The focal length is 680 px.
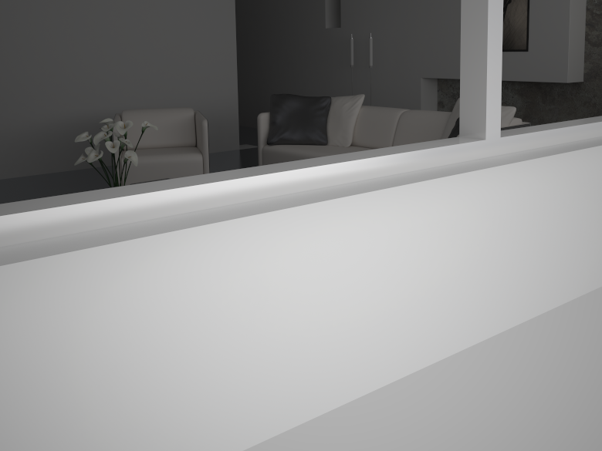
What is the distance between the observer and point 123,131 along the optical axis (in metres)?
4.21

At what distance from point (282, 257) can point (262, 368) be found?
352mm

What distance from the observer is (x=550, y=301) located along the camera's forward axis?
10.5 feet

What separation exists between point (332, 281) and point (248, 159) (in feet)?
17.6

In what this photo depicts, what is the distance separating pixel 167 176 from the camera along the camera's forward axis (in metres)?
5.56

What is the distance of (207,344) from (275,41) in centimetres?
824

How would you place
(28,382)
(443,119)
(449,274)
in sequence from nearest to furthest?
(28,382) < (449,274) < (443,119)

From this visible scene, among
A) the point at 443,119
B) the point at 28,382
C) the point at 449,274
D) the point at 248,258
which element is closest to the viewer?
the point at 28,382

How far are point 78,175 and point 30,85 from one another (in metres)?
1.00

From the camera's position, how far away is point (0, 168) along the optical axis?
6718mm

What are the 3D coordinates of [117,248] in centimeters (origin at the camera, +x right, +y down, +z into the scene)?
(-48, 6, 183)

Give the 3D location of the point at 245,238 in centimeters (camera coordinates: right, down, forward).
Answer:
(-17, 4, 207)

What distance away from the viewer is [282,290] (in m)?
2.20

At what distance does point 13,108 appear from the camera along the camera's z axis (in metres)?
6.66

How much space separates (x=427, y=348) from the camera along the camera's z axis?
2.70 metres

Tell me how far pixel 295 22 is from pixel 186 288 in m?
7.89

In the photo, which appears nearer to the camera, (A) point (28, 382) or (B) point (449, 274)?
(A) point (28, 382)

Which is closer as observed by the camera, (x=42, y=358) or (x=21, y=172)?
(x=42, y=358)

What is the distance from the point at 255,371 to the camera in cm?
219

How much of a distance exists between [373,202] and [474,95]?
0.50m

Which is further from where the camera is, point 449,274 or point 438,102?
point 438,102

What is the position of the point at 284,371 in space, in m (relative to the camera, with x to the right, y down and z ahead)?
(-0.05, 0.46, 2.27)

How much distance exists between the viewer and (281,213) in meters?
2.14
